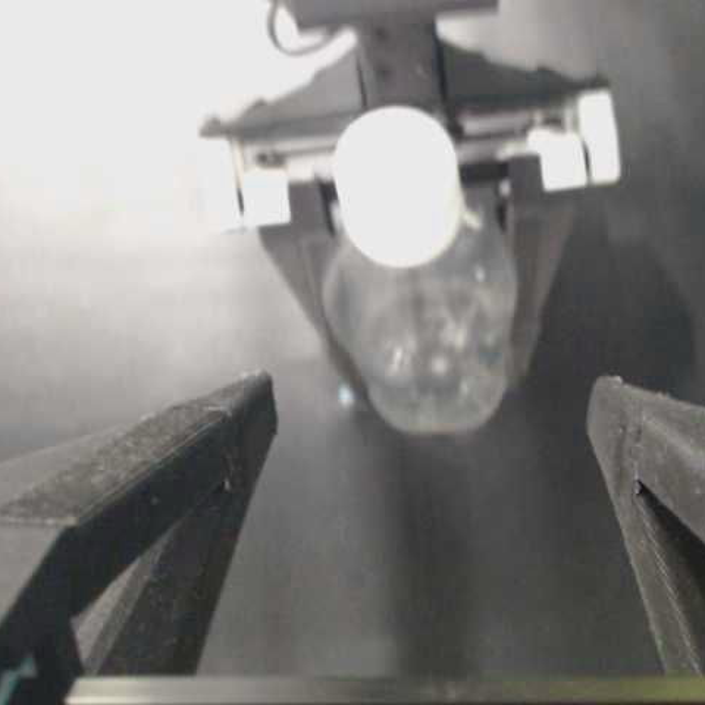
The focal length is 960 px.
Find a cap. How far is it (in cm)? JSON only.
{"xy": [397, 182], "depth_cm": 24.4}
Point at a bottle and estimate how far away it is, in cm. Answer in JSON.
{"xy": [420, 279], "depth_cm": 29.1}
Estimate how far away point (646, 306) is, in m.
0.435
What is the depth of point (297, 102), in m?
0.340
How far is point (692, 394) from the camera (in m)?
0.422
